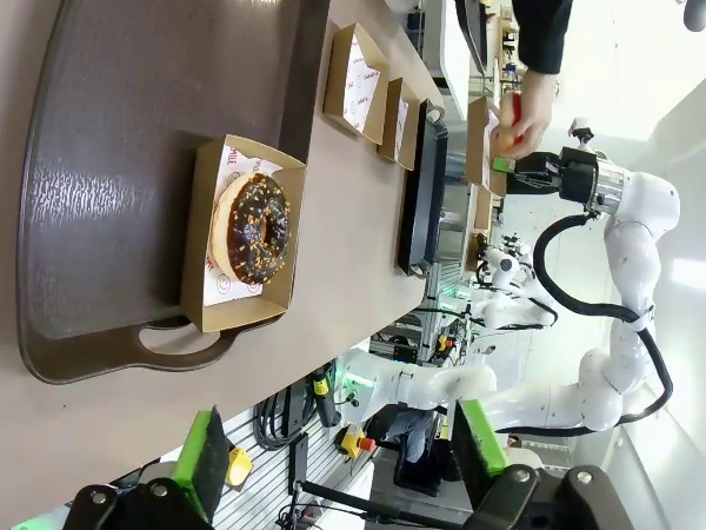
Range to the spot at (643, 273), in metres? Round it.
0.56 metres.
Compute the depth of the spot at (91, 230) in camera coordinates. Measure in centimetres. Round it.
23 centimetres.
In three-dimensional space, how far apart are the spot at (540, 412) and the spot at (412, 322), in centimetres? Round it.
194 centimetres.
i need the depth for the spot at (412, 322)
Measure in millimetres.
2696 millimetres.
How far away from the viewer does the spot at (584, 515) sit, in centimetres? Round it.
8 centimetres.
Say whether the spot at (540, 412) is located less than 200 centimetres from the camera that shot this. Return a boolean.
True
